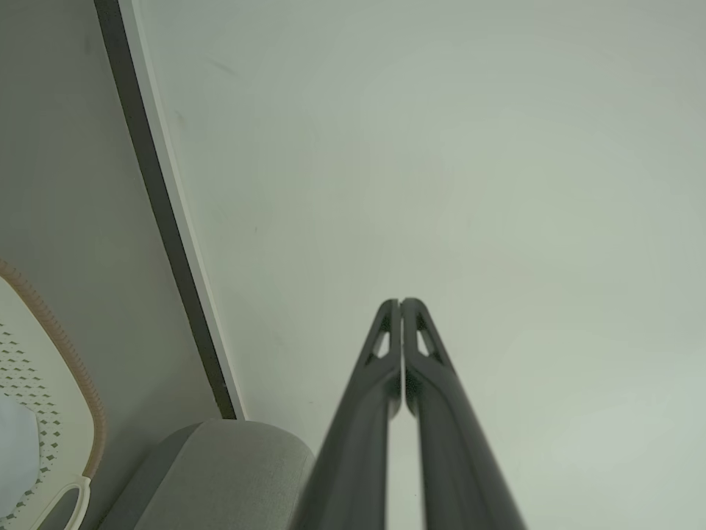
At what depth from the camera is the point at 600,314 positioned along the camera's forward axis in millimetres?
701

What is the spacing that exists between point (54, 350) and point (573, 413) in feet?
3.345

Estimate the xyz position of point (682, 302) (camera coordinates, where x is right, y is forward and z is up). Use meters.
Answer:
(0.683, 0.659, -0.075)

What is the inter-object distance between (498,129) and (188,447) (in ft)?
2.554

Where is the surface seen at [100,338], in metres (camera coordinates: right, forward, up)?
(-0.416, 0.625, -0.123)

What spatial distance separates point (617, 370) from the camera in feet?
2.488

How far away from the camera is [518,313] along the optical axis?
0.732 metres

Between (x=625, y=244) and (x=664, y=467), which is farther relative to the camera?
(x=664, y=467)

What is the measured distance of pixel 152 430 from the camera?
73.8 centimetres

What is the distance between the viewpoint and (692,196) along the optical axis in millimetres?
570

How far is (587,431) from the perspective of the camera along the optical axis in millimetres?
859

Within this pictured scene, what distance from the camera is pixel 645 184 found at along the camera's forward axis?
576mm

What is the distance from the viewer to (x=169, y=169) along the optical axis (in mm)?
693

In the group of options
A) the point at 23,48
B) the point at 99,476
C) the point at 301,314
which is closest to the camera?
the point at 23,48

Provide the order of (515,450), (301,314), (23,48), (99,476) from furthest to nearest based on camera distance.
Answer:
(515,450) > (301,314) > (99,476) > (23,48)

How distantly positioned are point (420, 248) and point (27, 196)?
0.597 meters

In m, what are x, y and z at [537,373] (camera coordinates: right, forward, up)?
(0.435, 0.795, -0.257)

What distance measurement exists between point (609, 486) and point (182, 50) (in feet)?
4.875

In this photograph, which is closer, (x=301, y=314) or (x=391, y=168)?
(x=391, y=168)

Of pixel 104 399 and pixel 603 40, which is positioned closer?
pixel 603 40

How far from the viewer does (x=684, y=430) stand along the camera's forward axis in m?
0.814

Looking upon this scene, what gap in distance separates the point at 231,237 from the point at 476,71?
1.766 ft

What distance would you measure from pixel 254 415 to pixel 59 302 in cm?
58.2
